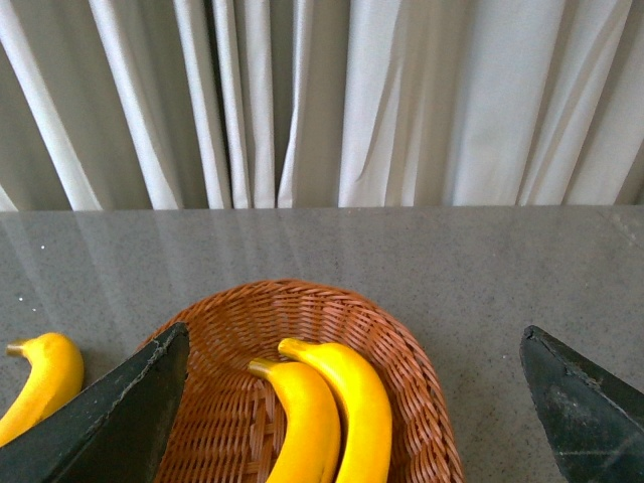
can u tell if the banana at (54, 381) is left or right of gripper
Answer: left
Along the gripper's pointing direction, how far is the fingertip plane from the wicker basket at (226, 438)? Measure in centimeters. Just the number.
Answer: 12.0
need to line the fingers up with the wicker basket, which way, left or right?
Answer: left
What's the remaining forward stroke to the banana at (54, 381)? Measure in centimeters. Just the number.
Answer: 15.5
